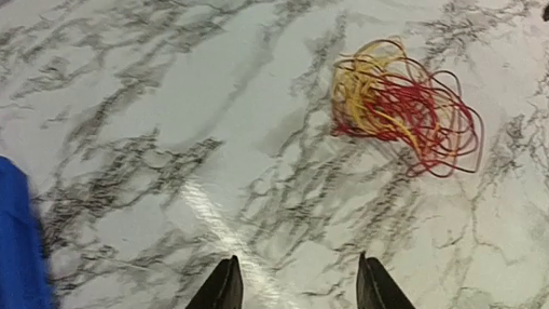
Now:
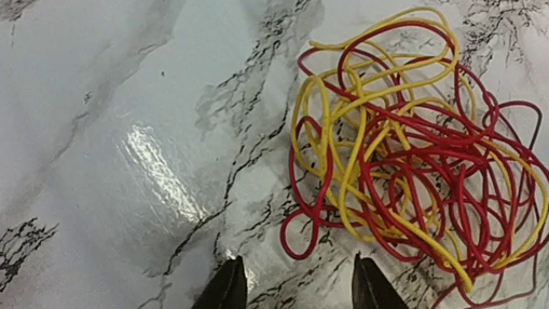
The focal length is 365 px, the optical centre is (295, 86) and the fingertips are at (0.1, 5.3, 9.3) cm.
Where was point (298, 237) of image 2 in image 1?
[339, 140]
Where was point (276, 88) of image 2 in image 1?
[323, 78]
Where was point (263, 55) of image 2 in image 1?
[316, 65]
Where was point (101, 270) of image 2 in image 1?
[247, 156]
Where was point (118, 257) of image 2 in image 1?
[255, 150]
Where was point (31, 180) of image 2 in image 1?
[209, 122]
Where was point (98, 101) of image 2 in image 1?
[240, 86]
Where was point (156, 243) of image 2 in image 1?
[273, 143]
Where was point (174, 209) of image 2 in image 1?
[281, 129]
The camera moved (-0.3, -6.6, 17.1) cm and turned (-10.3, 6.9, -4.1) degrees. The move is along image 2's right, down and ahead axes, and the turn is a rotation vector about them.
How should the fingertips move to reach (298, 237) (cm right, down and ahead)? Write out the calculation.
Match in image 1: (339, 140)
Lens distortion: small
Without the rotation = (339, 140) rotated by (10.3, -6.9, 4.1) degrees = (293, 75)
Parallax in y = 75 - 237 = -162 px
Pixels from centre = 75 - 86 = -11 px
Depth = (focal length × move down - pixels from centre × move ahead) / parallax = (365 × (-6.6) - (-11) × 17.1) / (-162) = (-2409 - (-188.1)) / (-162) = -2220.9 / (-162) = 13.7 cm
Right of the camera ≈ 0.1 cm
Down from the camera ≈ 6.0 cm
Offset = (right, down, depth) - fingertips = (0.1, 6.0, 13.7) - (0.1, 5.3, 9.3) = (0.0, 0.7, 4.4) cm
If I closed now, would that point be between the fingertips? no
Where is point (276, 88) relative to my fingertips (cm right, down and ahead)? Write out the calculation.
Match in image 1: (323, 78)
Lens distortion: small
Without the rotation = (323, 78) rotated by (10.3, -6.9, 4.1) degrees = (282, 12)
Parallax in y = 12 - 88 = -76 px
Pixels from centre = 12 - 86 = -74 px
Depth = (focal length × move down - pixels from centre × move ahead) / parallax = (365 × (-6.6) - (-74) × 17.1) / (-76) = (-2409 - (-1265.4)) / (-76) = -1143.6 / (-76) = 15.0 cm
Right of the camera = (x - centre x) × depth / focal length = (276 - 295) × 15.0 / 365 = -0.8 cm
Down from the camera = (y - centre y) × depth / focal length = (88 - 86) × 15.0 / 365 = 0.1 cm
Offset = (right, down, depth) - fingertips = (-0.8, 0.1, 15.0) - (0.1, 5.3, 9.3) = (-0.9, -5.2, 5.7) cm
If I closed now, would that point be between the fingertips? no
